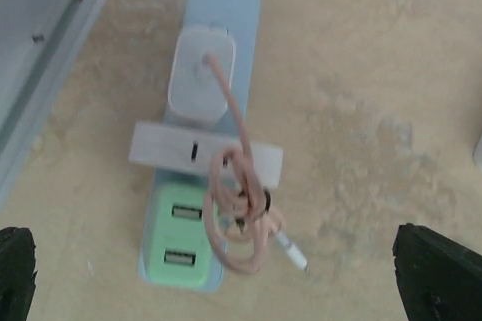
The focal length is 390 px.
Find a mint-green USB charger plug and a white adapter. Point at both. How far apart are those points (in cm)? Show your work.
Mint-green USB charger plug: at (179, 250), depth ~ 15.8 cm
White adapter: at (197, 99), depth ~ 17.0 cm
Gap in the image plane ~ 6.2 cm
Depth gap = 17.0 - 15.8 = 1.2 cm
Distance = sqrt(gap in the image plane**2 + depth gap**2) = sqrt(6.2**2 + 1.2**2) = 6.3 cm
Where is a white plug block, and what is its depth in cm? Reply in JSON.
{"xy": [177, 149], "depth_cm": 15.5}
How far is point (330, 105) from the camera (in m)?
0.25
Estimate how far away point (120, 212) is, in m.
0.23
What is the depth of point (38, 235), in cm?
21.8
